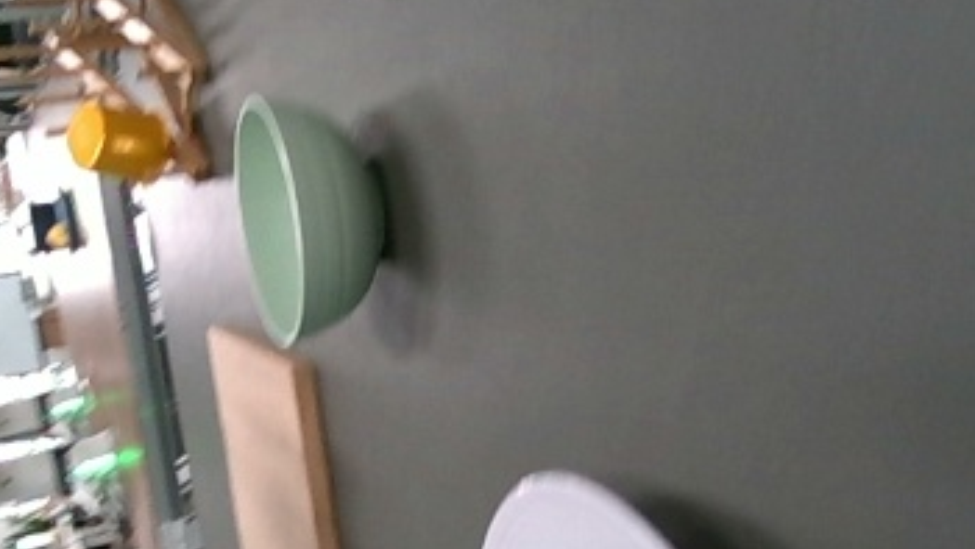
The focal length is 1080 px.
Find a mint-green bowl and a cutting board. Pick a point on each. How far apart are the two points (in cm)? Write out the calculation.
Mint-green bowl: pixel (310, 190), depth: about 53.4 cm
Cutting board: pixel (271, 427), depth: about 86.3 cm
Gap across the image: about 16.6 cm
Depth gap = 86.3 - 53.4 = 32.9 cm
Straight-line distance = sqrt(gap across the image^2 + depth gap^2) = sqrt(16.6^2 + 32.9^2) = 36.9 cm
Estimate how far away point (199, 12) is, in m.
0.910
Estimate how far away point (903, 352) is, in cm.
25.9
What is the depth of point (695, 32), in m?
0.312
